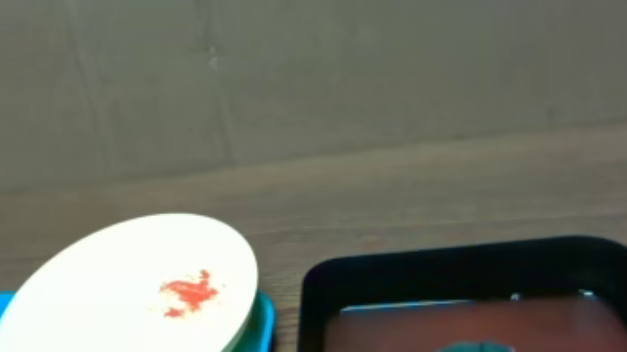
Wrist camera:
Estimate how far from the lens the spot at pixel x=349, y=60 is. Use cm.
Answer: 59.7cm
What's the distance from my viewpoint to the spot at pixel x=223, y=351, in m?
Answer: 0.344m
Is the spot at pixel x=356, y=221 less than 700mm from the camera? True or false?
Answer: true
